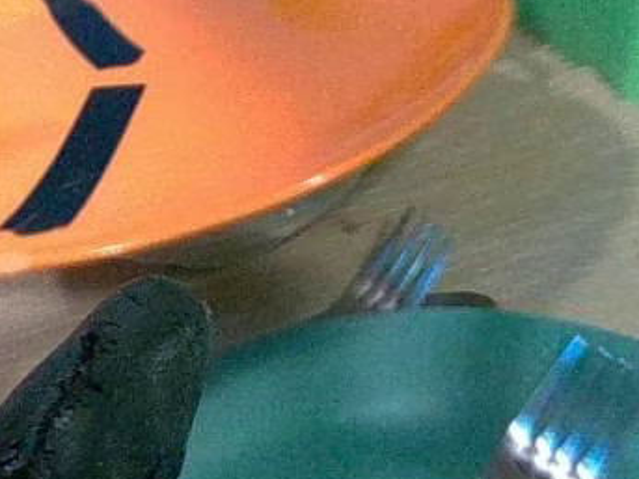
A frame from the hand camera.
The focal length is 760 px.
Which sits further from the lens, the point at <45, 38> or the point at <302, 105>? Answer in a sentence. As for the point at <302, 105> and the point at <45, 38>, the farther away is the point at <45, 38>.
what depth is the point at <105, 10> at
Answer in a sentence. From the viewpoint of this photo, the point at <105, 10> is 299 mm away.
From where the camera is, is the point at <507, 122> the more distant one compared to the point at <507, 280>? yes
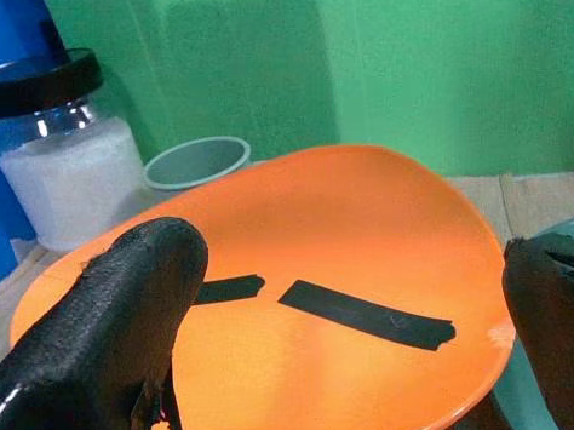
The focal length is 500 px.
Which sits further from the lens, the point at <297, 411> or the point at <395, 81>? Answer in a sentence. As for the point at <395, 81> and the point at <297, 411>, the farther away is the point at <395, 81>.
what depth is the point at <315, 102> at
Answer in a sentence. From the viewpoint of this photo, the point at <315, 102> is 409 mm away.
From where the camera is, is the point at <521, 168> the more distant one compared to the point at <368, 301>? yes
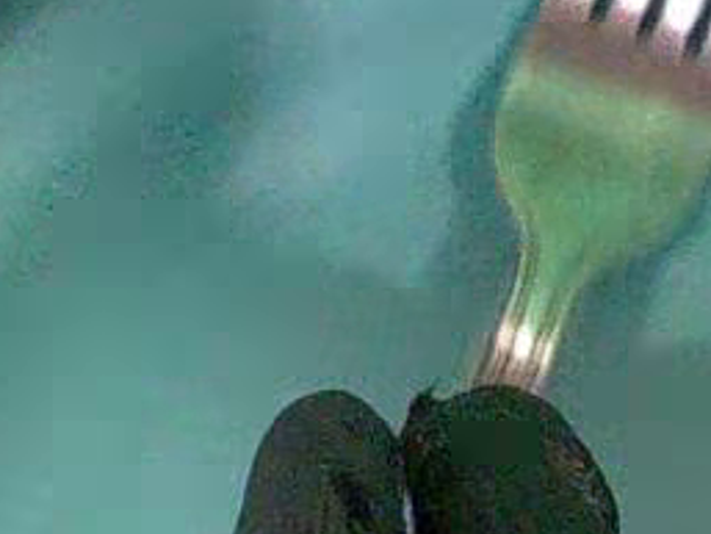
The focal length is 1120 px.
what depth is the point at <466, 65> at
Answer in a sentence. From the viewpoint of this photo, the point at <466, 65> is 123 mm away.
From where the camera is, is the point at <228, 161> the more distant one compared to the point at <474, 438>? yes
